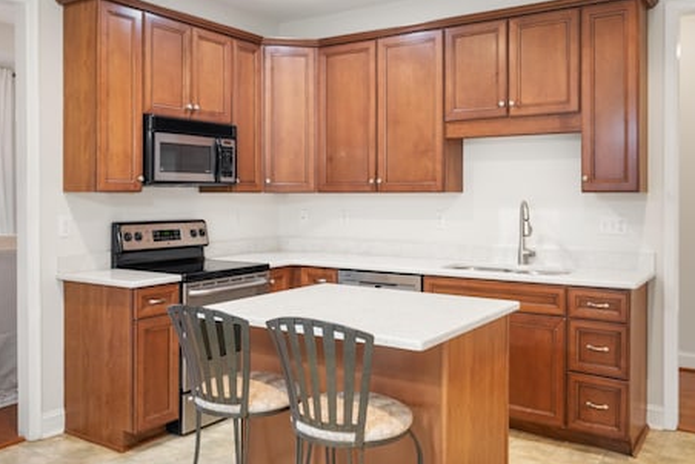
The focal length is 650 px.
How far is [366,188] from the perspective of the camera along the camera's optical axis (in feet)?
14.8

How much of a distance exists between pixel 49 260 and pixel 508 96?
282 centimetres

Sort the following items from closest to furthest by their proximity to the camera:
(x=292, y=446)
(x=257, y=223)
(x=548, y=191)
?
(x=292, y=446) < (x=548, y=191) < (x=257, y=223)

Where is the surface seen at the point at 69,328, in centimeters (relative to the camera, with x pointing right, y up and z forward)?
(-155, -53, 358)

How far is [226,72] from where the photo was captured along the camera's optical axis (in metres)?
4.27

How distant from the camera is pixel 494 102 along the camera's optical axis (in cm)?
397

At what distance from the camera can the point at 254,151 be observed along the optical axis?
455cm

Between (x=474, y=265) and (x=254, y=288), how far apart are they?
1427 mm

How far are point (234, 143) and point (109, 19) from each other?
3.83 feet

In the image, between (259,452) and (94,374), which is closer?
(259,452)

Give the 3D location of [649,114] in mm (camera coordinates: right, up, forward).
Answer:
(1743, 682, 3772)

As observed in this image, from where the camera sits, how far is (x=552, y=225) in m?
4.11

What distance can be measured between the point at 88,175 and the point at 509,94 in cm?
249

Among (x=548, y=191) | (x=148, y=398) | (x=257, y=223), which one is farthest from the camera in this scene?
(x=257, y=223)

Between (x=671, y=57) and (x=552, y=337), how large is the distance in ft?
5.70

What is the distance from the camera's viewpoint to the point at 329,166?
15.3 ft

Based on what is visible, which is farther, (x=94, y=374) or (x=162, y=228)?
(x=162, y=228)

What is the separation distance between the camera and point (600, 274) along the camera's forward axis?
367 cm

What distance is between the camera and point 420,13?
4541mm

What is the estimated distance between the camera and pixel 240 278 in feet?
12.8

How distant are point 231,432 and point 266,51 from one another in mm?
2596

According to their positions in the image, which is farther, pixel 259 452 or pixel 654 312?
pixel 654 312

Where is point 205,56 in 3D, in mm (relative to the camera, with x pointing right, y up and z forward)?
(-915, 1134, 4093)
